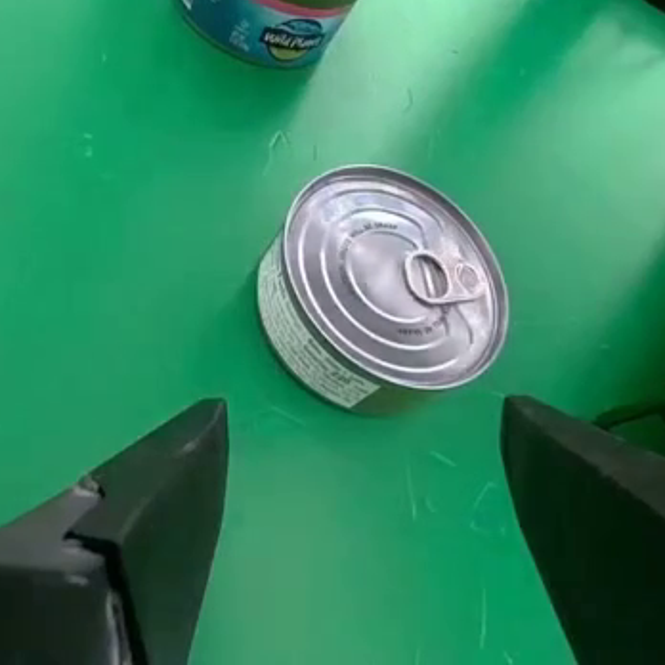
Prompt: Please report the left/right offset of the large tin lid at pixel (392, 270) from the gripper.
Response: 19mm right

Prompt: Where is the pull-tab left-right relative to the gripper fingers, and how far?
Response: 38mm right

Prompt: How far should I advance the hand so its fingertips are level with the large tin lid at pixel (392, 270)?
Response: 105mm

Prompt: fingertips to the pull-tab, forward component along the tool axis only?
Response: 111mm

